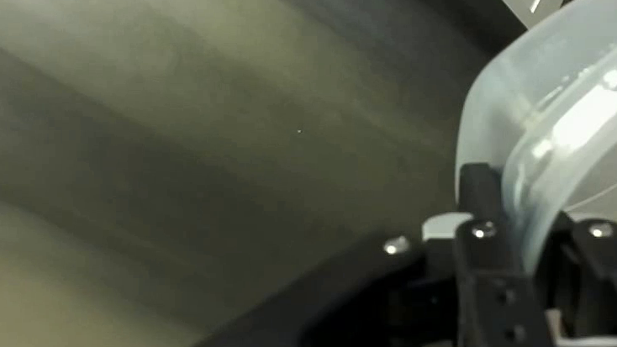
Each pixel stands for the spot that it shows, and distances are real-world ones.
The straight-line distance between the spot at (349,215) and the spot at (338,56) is 8.5 inches.
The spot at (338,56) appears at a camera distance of 30.9 inches.
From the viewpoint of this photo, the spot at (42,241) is 25.6 inches away.
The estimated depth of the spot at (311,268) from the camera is 32.4 inches.
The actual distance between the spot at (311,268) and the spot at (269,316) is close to 28.6 inches.
